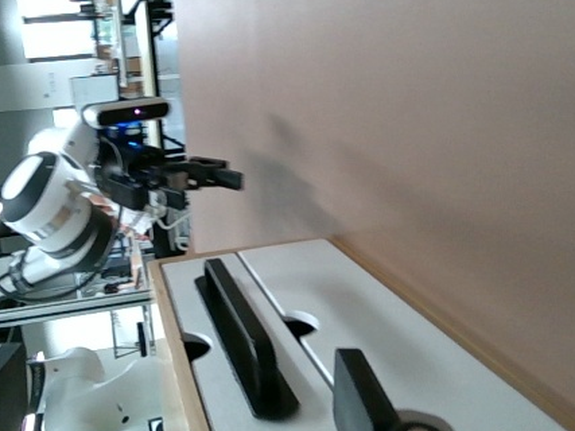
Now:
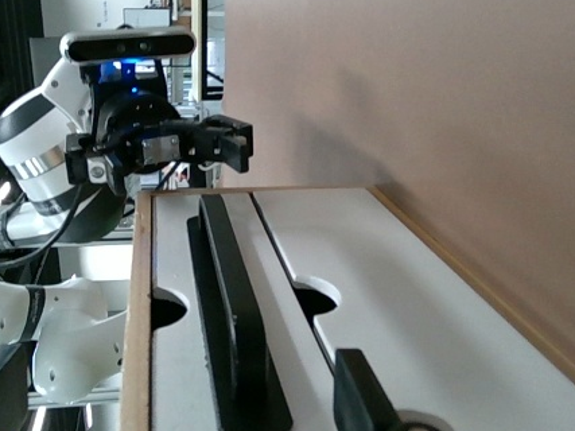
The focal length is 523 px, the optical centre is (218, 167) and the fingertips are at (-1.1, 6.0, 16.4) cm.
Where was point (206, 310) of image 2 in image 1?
[226, 343]
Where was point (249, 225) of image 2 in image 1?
[242, 278]
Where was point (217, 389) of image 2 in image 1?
[246, 391]
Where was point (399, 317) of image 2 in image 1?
[361, 332]
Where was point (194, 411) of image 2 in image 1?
[233, 407]
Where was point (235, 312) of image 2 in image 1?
[253, 337]
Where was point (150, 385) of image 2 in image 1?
[199, 396]
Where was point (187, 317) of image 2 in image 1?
[212, 351]
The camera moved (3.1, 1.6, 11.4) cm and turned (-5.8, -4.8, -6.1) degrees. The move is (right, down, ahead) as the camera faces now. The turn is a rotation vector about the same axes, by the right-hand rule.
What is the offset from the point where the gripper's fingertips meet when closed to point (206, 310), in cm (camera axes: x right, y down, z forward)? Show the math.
Same point in image 1: (226, 343)
Lens distortion: small
With the camera's turn undone = (226, 343) rotated by (5.8, 4.8, 6.1) degrees = (254, 289)
Shift in x = 254 − 206 = 48 px
Pixels from centre = 254 − 218 = 36 px
Depth = (focal length × move right − pixels from centre × move ahead) / shift = (523 × 3.1 − 36 × 11.4) / 48 = (1621.3 − 410.4) / 48 = 1210.9 / 48 = 25.2 cm
Right of the camera = (x − centre x) × depth / focal length = (206 − 218) × 25.2 / 523 = -0.6 cm
Down from the camera = (y − centre y) × depth / focal length = (310 − 167) × 25.2 / 523 = 6.9 cm
From the fingertips = (right, down, depth) − fingertips = (-0.6, 6.9, 25.2) − (-1.1, 6.0, 16.4) = (0.5, 0.9, 8.8) cm
Between the fingers? no
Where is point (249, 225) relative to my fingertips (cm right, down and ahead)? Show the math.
Same point in image 1: (242, 278)
Lens distortion: small
With the camera's turn undone = (242, 278) rotated by (5.8, 4.8, 6.1) degrees = (276, 228)
Shift in x = 276 − 249 = 27 px
Pixels from centre = 276 − 218 = 58 px
Depth = (focal length × move right − pixels from centre × move ahead) / shift = (523 × 3.1 − 58 × 11.4) / 27 = (1621.3 − 661.2) / 27 = 960.1 / 27 = 35.6 cm
Right of the camera = (x − centre x) × depth / focal length = (249 − 218) × 35.6 / 523 = 2.1 cm
Down from the camera = (y − centre y) × depth / focal length = (225 − 167) × 35.6 / 523 = 3.9 cm
From the fingertips = (right, down, depth) − fingertips = (2.1, 3.9, 35.6) − (-1.1, 6.0, 16.4) = (3.2, -2.1, 19.2) cm
Between the fingers? no
